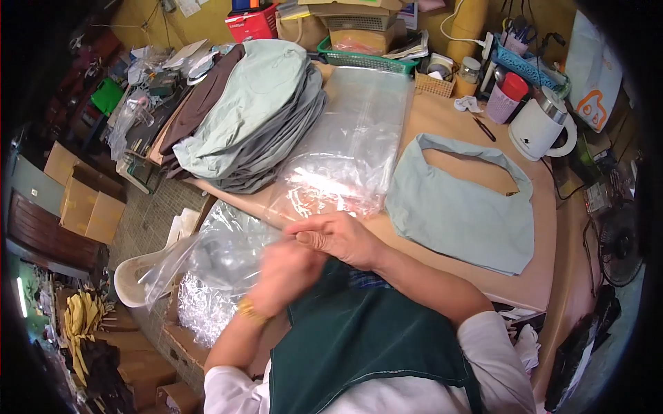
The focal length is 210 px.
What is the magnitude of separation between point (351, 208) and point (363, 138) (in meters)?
0.179

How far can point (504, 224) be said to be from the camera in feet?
1.164

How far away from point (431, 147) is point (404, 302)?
0.370 metres

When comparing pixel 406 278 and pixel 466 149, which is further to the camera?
pixel 466 149

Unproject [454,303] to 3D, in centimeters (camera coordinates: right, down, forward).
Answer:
(19.0, 14.1, 25.9)

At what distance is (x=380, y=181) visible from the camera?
1.477 feet

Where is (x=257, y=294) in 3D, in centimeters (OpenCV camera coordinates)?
(-9.4, 11.1, 25.4)

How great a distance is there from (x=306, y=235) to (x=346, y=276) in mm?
242

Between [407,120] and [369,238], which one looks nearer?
[369,238]

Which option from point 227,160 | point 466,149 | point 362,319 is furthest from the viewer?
point 466,149

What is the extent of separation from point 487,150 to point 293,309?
611mm

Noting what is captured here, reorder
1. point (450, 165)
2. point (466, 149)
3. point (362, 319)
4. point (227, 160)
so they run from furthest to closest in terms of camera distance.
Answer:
point (450, 165) → point (466, 149) → point (227, 160) → point (362, 319)

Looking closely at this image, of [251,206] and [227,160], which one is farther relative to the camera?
[251,206]

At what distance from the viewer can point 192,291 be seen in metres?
0.599

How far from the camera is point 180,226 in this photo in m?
0.922

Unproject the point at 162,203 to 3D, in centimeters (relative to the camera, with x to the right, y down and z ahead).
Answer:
(-153.4, -6.1, 152.3)

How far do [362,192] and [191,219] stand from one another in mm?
923

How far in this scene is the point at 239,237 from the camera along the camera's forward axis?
666mm

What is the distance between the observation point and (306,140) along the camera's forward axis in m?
0.503

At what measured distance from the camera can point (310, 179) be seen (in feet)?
1.547

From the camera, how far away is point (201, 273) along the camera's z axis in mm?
615

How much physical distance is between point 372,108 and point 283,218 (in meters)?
0.364

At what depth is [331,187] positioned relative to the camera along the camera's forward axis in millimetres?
460
